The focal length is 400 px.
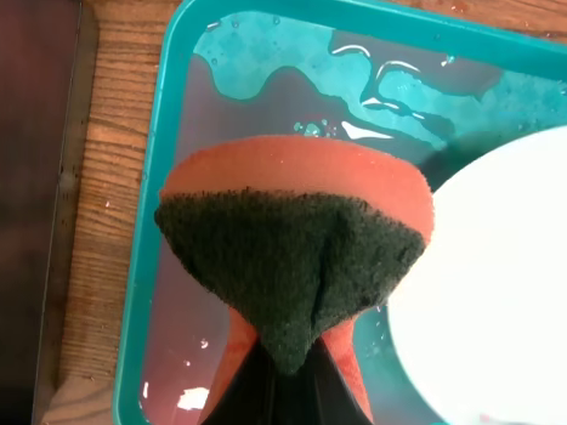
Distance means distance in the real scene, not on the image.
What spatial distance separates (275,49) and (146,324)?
184 millimetres

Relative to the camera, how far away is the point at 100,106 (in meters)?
0.231

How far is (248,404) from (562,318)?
268 mm

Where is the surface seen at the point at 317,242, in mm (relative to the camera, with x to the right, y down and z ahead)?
(6, 5, 71)

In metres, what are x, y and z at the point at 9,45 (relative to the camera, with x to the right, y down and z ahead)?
(-0.154, -0.093, 0.220)

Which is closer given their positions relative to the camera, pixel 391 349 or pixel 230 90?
pixel 230 90

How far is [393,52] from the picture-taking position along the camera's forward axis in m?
0.238

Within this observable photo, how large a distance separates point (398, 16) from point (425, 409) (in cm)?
25.6

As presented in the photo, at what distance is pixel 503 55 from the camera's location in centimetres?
23.9

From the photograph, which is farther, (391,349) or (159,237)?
(391,349)

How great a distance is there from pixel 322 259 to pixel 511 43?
0.234 meters

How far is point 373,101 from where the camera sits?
9.46 inches

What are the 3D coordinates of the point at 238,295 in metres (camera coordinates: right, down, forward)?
(-0.009, 0.016, 0.075)

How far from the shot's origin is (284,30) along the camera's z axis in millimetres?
231

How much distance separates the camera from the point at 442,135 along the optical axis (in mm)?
246

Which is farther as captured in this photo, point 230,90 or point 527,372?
point 527,372

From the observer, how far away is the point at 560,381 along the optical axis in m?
0.257

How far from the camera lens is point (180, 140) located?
23.4 cm

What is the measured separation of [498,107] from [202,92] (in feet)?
0.605

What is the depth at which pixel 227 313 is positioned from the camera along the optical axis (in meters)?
0.250

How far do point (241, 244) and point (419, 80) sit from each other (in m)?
0.211
